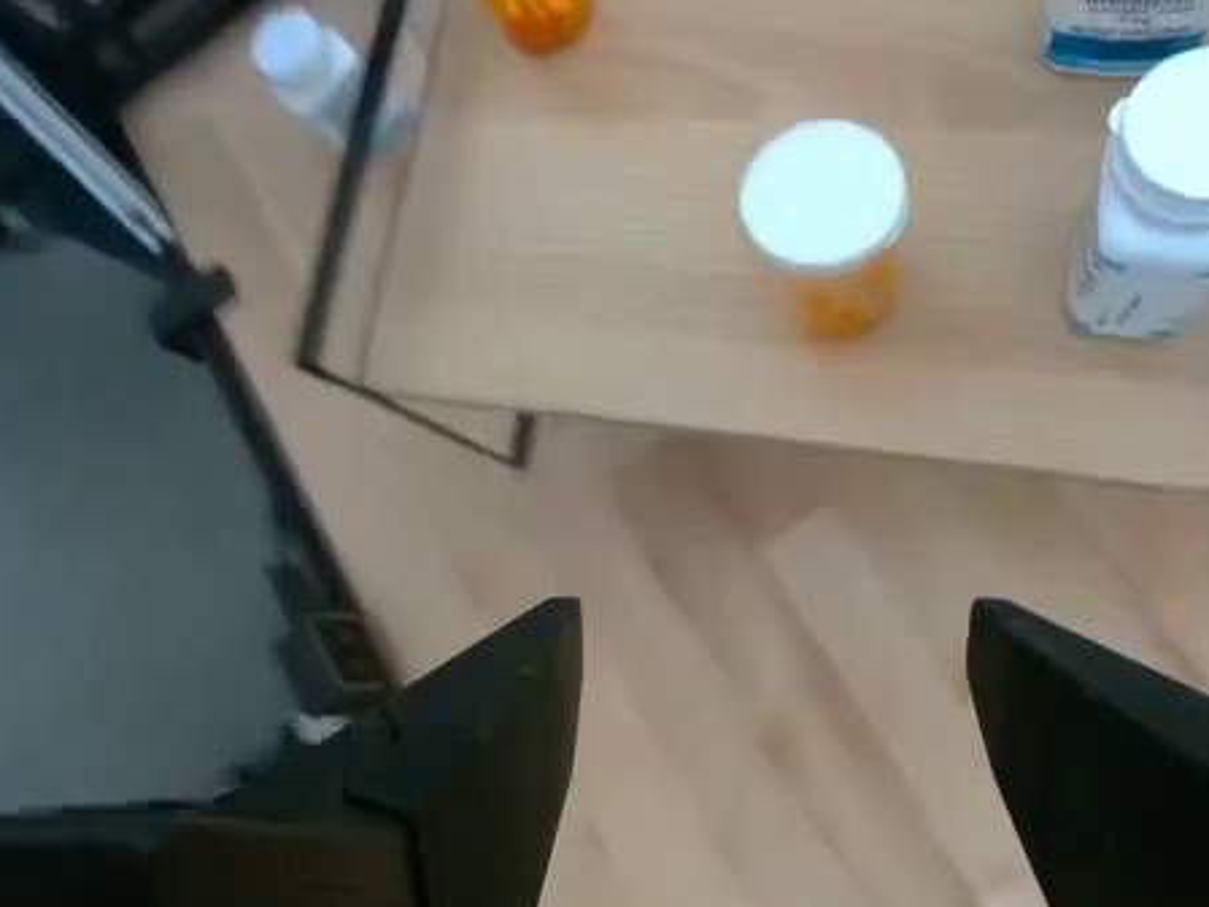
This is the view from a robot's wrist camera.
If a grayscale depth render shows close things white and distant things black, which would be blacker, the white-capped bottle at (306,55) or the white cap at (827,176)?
The white-capped bottle
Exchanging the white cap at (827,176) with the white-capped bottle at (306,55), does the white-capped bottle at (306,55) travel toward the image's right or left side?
Right
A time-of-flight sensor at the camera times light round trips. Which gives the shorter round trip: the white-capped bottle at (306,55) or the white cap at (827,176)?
The white cap
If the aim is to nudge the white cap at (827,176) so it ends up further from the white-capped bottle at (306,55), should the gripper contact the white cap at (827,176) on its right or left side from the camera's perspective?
Left
